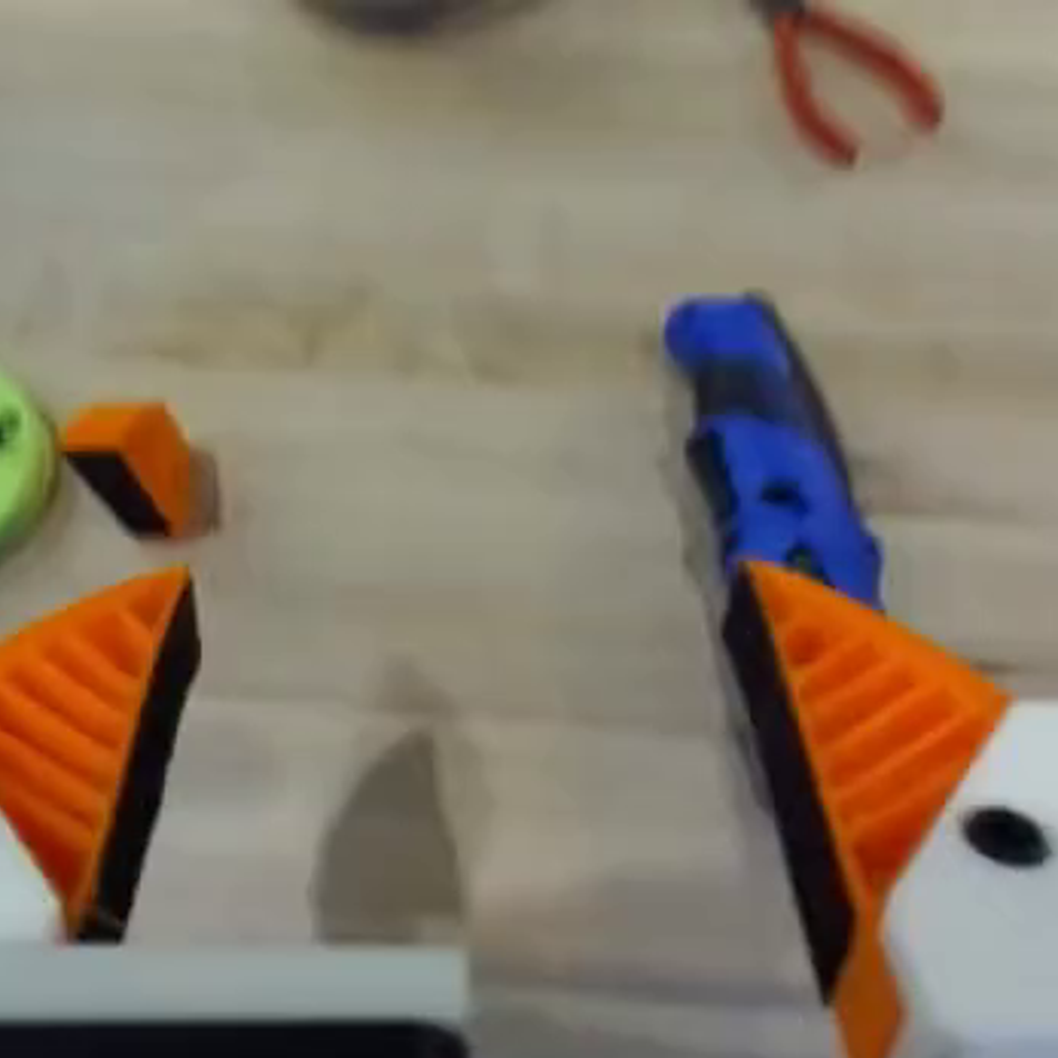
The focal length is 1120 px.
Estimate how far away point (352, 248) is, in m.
0.472
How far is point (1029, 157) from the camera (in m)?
0.490
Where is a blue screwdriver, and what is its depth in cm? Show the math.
Location: (769, 458)
Edge pixels: (700, 485), (834, 435)
Size in pixels = √((834 − 700)² + (485 − 435)²) = 143 px
Real size ≈ 5.0 cm
Depth = focal length × real size ÷ size in pixels = 1120 × 5.0 ÷ 143 = 39.2 cm
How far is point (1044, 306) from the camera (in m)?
0.460
